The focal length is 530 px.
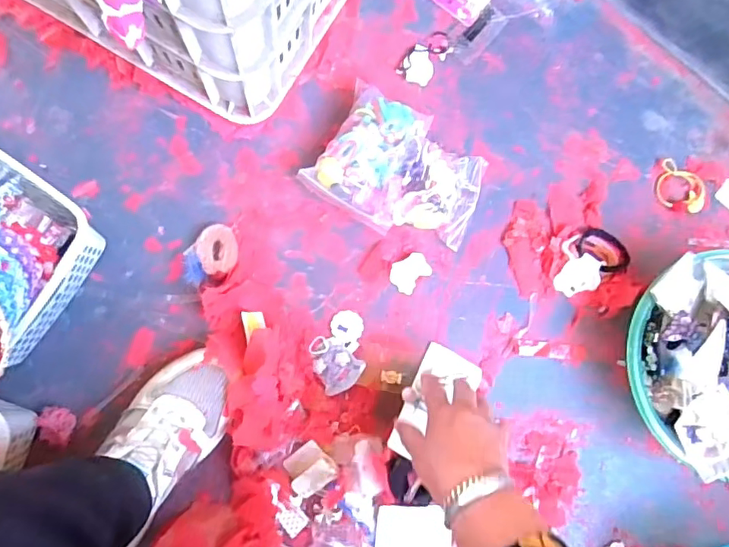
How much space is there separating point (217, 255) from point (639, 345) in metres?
0.454

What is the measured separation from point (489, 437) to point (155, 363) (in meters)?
0.351

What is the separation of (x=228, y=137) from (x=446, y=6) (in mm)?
309

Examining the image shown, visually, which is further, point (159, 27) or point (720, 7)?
point (720, 7)

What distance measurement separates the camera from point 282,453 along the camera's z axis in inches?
21.53

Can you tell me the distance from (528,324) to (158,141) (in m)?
0.469

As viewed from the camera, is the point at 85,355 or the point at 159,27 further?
the point at 85,355

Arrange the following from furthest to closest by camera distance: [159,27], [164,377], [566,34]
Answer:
[566,34] > [164,377] > [159,27]

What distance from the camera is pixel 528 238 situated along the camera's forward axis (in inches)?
24.23

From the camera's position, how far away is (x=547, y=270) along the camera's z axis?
61.2 centimetres

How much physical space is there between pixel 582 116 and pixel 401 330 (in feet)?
1.143

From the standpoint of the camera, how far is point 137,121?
0.583 metres

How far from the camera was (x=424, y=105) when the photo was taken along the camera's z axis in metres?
0.630

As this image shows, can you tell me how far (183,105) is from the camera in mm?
589

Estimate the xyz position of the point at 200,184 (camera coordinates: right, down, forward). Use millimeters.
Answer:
(-184, -99, 588)

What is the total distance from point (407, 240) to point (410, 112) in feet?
0.464

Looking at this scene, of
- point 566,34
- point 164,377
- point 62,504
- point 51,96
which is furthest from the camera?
point 566,34

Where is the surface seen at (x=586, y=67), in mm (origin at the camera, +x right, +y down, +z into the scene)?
(278, -258, 660)

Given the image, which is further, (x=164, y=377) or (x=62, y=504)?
(x=164, y=377)

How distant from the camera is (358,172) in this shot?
563 mm

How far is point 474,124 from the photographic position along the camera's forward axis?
63.8cm

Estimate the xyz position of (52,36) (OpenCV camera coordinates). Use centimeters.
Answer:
(-34.5, -26.3, 58.3)

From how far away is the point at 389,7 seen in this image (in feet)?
2.067
